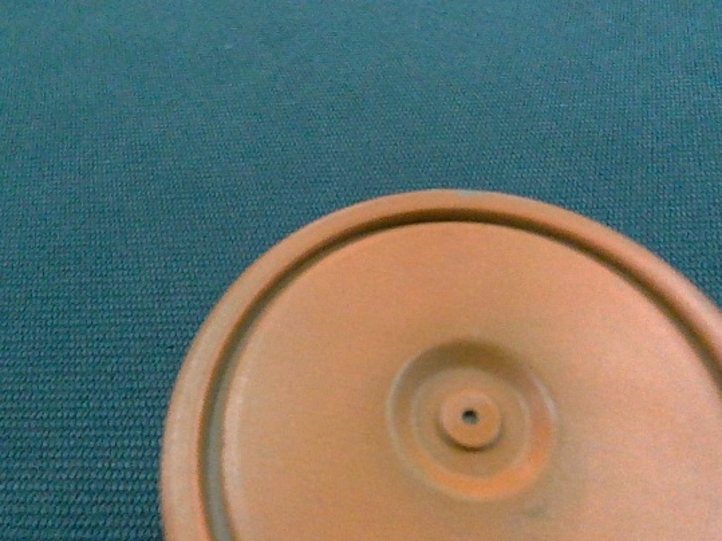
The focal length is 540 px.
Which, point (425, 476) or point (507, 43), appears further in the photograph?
point (507, 43)

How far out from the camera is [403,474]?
7.2 cm

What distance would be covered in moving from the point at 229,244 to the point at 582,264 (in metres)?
0.11

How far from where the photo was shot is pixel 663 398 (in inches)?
2.94

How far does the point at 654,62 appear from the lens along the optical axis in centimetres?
22.2

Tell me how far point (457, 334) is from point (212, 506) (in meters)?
0.04

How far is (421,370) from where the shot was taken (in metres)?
0.08

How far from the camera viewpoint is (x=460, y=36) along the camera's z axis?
0.24m

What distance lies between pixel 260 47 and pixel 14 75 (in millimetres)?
110

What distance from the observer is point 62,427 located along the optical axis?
0.13m

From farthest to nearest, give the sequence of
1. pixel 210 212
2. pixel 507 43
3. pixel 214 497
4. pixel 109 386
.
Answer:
pixel 507 43 > pixel 210 212 > pixel 109 386 > pixel 214 497

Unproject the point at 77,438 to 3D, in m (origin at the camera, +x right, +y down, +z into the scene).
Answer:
(-0.069, 0.041, 0.126)

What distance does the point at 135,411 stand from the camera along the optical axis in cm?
13.0

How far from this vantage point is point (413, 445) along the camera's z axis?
74 mm

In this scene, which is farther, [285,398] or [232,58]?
[232,58]

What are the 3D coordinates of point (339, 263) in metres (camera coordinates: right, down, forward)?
(-0.003, -0.001, 0.080)

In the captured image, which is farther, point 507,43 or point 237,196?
point 507,43

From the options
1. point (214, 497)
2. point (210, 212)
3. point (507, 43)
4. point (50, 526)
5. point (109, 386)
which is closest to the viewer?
point (214, 497)

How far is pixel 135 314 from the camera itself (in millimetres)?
148

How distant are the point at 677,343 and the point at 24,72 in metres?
0.27

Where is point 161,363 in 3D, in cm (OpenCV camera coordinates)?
(-5.2, 2.5, 13.9)
